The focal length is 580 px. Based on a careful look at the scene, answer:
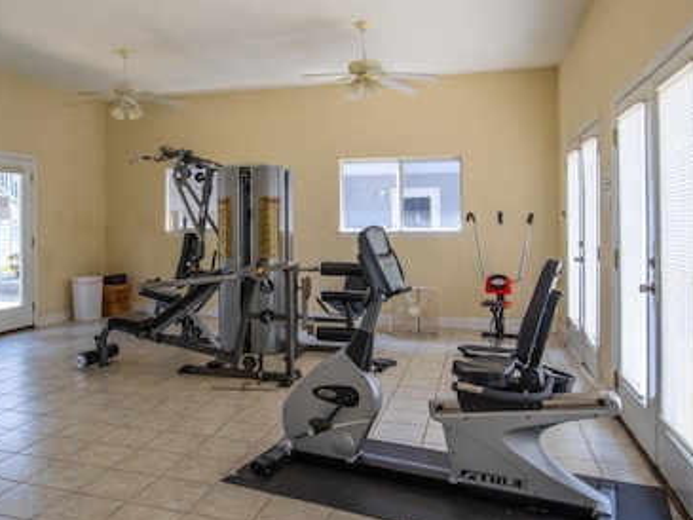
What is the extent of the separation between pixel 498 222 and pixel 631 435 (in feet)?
12.1

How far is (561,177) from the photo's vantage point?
6.87 meters

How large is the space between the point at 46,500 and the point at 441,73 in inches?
241

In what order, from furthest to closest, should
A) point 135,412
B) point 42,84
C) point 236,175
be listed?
point 42,84
point 236,175
point 135,412

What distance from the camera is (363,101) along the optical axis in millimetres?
7400

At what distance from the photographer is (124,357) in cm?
567

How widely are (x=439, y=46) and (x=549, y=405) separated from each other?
4.24 metres

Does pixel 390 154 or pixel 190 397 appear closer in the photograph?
pixel 190 397

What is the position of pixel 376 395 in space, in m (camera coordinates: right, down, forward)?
(0.14, 0.70, 3.15)

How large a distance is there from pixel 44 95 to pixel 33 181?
1112 millimetres

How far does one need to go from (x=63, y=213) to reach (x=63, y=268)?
734 millimetres

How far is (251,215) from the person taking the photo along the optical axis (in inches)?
217

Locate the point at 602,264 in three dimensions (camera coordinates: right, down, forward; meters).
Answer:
(1.82, 0.02, 4.57)

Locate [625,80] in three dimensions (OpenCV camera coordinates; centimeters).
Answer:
(169, -112, 381)

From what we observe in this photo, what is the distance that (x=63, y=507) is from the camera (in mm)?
2679

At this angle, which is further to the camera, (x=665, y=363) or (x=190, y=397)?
(x=190, y=397)

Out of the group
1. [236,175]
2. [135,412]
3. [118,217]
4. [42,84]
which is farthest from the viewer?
[118,217]

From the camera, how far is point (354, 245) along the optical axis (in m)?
7.48

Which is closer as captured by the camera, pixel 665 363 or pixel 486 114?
pixel 665 363

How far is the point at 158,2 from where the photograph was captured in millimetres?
4347

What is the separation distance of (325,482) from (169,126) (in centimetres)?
613

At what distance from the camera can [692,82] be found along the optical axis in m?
2.70

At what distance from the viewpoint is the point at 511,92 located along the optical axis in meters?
7.13
